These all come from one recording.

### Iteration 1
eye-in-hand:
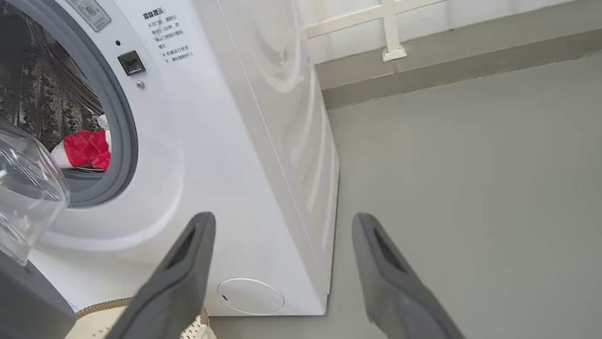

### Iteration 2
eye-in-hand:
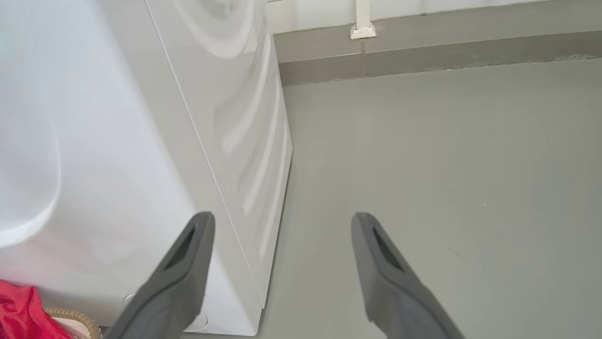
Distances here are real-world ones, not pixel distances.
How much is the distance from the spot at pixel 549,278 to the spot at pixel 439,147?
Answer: 29 centimetres
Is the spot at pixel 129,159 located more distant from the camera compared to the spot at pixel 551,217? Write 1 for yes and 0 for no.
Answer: 0
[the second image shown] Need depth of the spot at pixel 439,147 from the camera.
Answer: 68 centimetres
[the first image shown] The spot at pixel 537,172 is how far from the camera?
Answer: 66 centimetres
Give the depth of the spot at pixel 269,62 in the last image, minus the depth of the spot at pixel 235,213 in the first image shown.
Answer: 14 centimetres
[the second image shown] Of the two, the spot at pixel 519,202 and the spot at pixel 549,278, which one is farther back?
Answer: The spot at pixel 519,202
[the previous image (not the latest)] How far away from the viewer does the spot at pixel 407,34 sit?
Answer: 115 centimetres
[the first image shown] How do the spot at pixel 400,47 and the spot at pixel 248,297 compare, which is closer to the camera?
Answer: The spot at pixel 248,297
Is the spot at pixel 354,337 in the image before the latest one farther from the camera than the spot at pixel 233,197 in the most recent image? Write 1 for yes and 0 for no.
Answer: 1
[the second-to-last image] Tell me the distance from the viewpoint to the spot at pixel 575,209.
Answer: 58 centimetres
